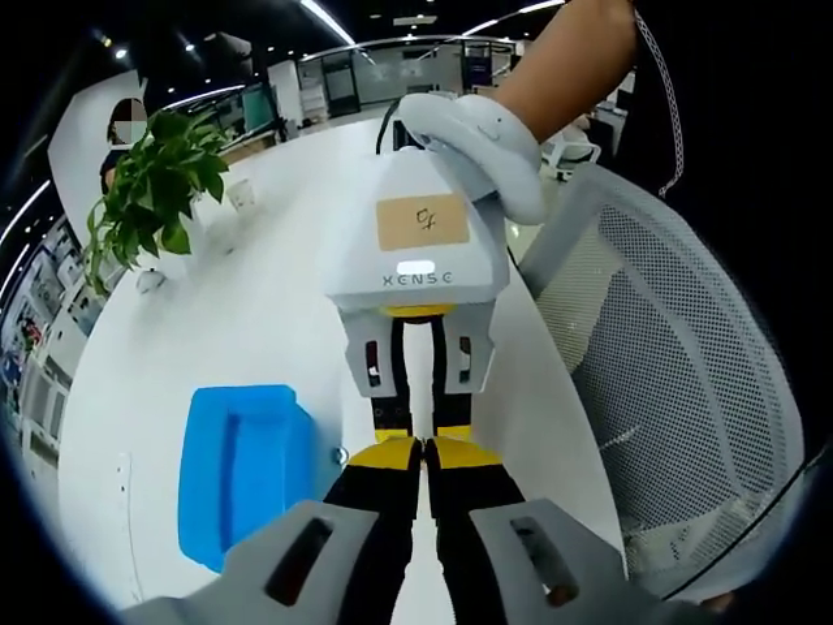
Prompt: Report the vector from the camera to the tan sticker as three numbers in cm, with axes x right, y down, z forward.
Response: (0.0, -2.6, 7.3)

